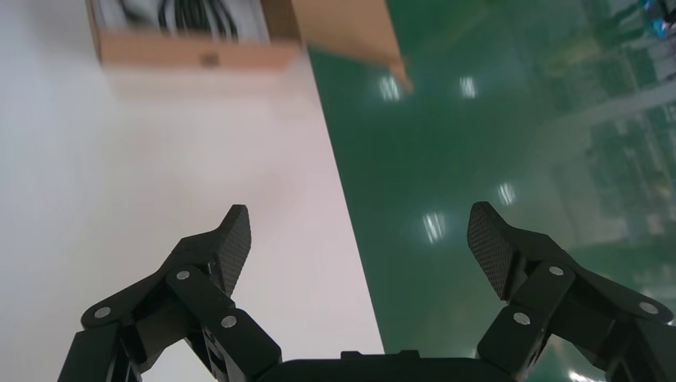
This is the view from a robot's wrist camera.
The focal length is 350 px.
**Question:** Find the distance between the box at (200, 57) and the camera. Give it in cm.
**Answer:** It's 32.3cm away.

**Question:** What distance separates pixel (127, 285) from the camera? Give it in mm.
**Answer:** Maybe 273mm.

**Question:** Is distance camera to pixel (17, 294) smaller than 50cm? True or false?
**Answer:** True.

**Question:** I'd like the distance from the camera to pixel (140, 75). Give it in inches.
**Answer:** Estimated at 12.4in.

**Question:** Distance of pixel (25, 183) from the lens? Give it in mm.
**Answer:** 251mm, roughly.

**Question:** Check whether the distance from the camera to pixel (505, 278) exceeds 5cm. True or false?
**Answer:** True.

